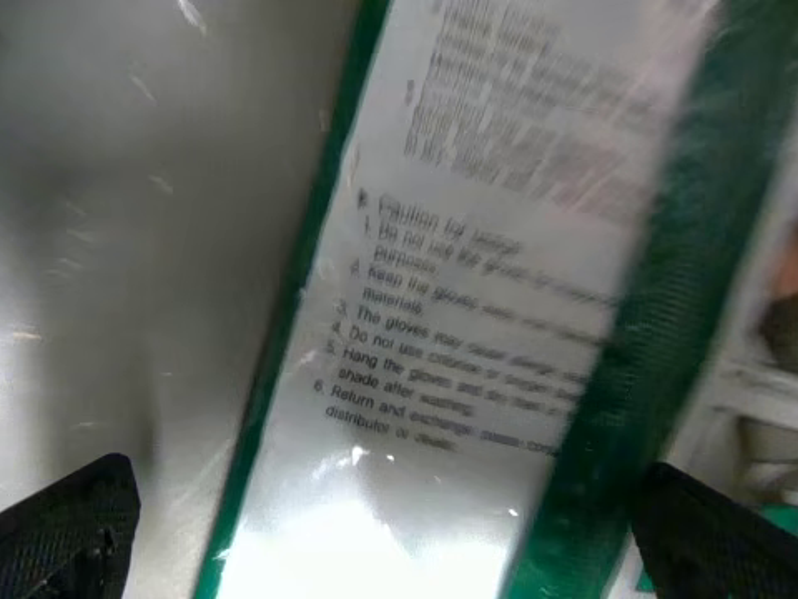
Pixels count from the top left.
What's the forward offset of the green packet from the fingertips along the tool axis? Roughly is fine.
In the gripper's forward direction, the gap from the tips to the green packet measures 26 millimeters.

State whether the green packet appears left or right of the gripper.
Aligning the TCP with the green packet requires a shift to the right.

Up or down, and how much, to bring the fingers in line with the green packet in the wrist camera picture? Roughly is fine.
To line the gripper up with the green packet in its own frame, it must move 56 millimeters up.

